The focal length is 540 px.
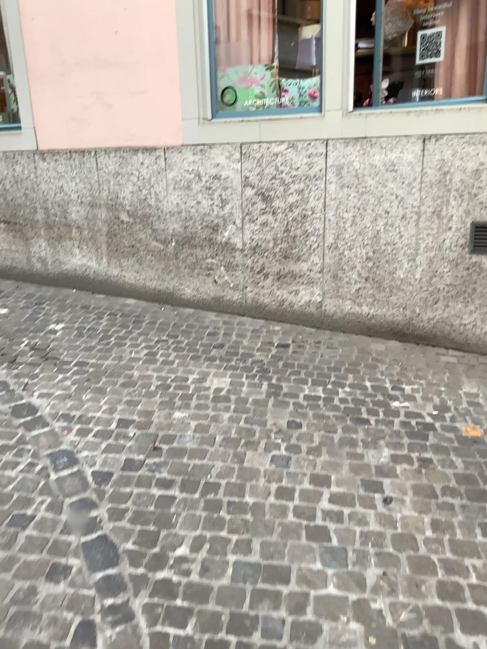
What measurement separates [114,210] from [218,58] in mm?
1423

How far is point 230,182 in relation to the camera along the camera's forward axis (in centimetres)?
398

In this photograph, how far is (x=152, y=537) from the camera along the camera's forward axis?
2.00 meters

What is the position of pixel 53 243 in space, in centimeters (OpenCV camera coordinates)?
(-166, -65, 473)

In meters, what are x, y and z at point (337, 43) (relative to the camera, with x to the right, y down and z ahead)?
(0.61, -1.76, 3.46)

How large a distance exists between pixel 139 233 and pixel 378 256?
6.26 feet

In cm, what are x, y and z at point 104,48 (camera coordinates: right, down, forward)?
(-105, -203, 408)

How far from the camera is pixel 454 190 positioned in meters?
3.43

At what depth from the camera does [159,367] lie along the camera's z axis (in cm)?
331

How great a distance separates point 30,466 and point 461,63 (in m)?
3.57

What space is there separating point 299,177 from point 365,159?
468 mm

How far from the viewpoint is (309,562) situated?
6.16 ft

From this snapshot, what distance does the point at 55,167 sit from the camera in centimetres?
449

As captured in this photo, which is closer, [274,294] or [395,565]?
[395,565]

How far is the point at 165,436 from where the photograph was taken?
103 inches

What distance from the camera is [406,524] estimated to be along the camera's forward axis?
2.03 metres

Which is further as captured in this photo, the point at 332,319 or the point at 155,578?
the point at 332,319

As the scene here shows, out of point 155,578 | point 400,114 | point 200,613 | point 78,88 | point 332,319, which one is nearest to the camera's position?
point 200,613

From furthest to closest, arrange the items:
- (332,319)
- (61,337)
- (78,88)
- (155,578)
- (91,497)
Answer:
(78,88), (332,319), (61,337), (91,497), (155,578)

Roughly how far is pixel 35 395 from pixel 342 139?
2.51 metres

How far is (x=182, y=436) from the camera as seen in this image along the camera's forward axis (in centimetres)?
260

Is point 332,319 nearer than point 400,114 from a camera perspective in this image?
No

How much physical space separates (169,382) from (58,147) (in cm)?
247
